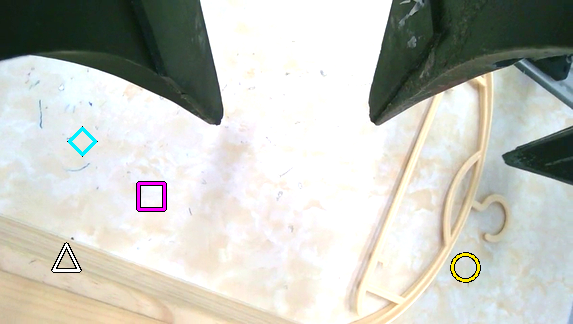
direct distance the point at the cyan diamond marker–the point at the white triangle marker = 0.10 m.
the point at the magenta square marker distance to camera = 0.27 m.
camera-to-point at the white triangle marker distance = 0.22 m.
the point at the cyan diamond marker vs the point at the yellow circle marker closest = The point at the cyan diamond marker.
